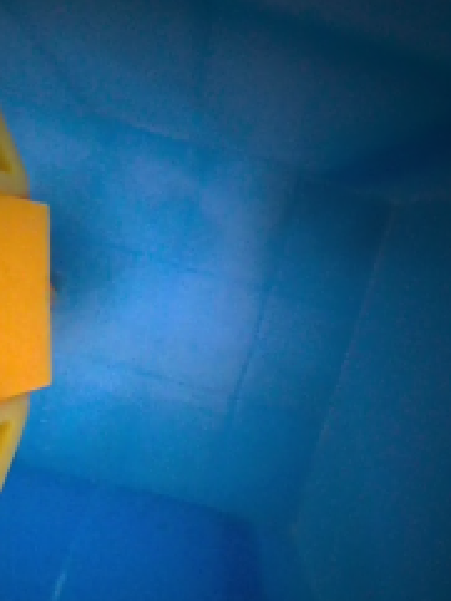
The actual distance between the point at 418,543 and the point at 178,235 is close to 11.5 cm.
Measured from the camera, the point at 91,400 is 18.7 cm away.
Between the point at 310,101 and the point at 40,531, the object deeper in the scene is the point at 40,531.
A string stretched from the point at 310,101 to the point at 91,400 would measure 12.9 cm.
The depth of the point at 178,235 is 18.1 cm.
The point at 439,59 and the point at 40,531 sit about 15.7 cm from each other.
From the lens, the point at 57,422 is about 18.7 cm away.
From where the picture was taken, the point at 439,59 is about 7.6 cm away.
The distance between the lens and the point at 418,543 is 12.3 cm.
